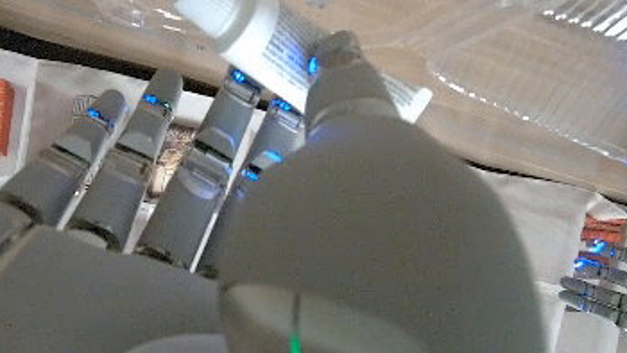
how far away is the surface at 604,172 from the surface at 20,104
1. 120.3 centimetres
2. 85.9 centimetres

2

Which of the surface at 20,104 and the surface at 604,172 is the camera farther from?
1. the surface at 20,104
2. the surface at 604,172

2

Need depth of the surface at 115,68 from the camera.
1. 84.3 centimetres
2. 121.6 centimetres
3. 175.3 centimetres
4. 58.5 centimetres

4

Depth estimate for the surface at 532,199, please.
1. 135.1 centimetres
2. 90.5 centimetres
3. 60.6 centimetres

2

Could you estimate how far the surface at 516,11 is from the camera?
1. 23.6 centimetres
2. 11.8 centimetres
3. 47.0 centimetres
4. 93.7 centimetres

1

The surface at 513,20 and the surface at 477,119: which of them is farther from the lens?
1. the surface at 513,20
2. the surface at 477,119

2

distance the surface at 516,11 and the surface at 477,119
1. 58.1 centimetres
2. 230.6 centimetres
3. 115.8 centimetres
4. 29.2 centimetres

4

